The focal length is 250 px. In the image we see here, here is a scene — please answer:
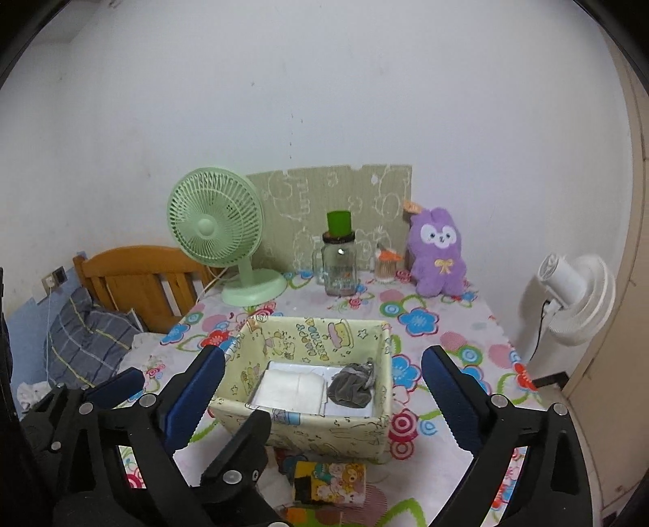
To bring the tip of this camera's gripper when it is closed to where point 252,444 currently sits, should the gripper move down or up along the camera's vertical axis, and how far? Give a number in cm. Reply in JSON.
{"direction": "down", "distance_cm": 3.3}

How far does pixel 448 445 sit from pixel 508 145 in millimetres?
709

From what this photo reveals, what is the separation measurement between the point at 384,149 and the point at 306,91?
0.248m

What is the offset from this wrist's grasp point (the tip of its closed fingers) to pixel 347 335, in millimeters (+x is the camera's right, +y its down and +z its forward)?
(32, 41, 202)

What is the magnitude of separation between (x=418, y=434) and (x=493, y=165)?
0.654 meters

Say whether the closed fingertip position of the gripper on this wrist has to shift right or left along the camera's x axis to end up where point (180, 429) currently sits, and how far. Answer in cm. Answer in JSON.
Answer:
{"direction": "left", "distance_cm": 5.0}

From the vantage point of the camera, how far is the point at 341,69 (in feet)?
1.488

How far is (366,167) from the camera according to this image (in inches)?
22.48

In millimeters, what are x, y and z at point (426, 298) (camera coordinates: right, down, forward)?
(236, 46, 531)

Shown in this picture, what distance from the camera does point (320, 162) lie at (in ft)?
1.903

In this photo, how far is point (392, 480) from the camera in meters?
0.204

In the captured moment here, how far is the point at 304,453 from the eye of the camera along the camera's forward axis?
9.79 inches

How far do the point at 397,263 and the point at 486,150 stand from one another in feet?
1.352

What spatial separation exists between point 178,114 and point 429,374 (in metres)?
0.835

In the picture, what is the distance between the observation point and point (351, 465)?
21.2 centimetres

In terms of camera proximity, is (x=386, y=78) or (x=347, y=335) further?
(x=386, y=78)

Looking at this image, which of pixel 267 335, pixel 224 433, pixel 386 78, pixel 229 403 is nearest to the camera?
pixel 229 403

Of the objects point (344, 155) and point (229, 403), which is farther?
point (344, 155)

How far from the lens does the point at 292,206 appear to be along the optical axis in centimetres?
64.2

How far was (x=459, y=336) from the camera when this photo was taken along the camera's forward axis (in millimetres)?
406

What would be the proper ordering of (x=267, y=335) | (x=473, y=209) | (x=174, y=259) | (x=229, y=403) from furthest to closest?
(x=174, y=259), (x=473, y=209), (x=267, y=335), (x=229, y=403)

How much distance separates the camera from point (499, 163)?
1.634 ft

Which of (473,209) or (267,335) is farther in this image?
(473,209)

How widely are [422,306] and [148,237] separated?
89.5 cm

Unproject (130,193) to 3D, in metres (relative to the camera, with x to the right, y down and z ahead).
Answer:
(-0.686, -0.300, 0.662)

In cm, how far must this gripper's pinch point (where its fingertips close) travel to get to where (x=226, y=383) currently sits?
19.8

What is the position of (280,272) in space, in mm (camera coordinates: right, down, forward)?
(-124, -15, 732)
